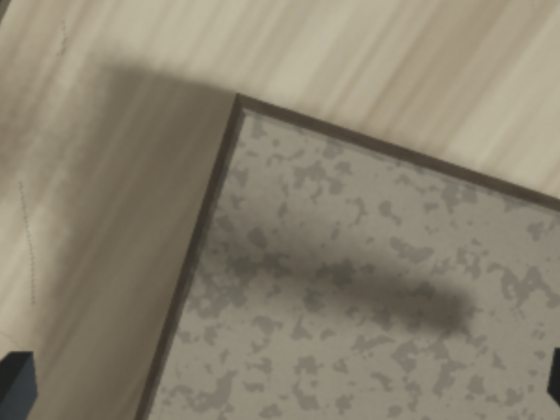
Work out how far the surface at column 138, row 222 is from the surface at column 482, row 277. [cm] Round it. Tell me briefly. approx 6cm
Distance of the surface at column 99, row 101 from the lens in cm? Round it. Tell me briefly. Approximately 12cm.
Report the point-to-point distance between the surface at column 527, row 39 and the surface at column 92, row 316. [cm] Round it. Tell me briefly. Best guess: 10cm.
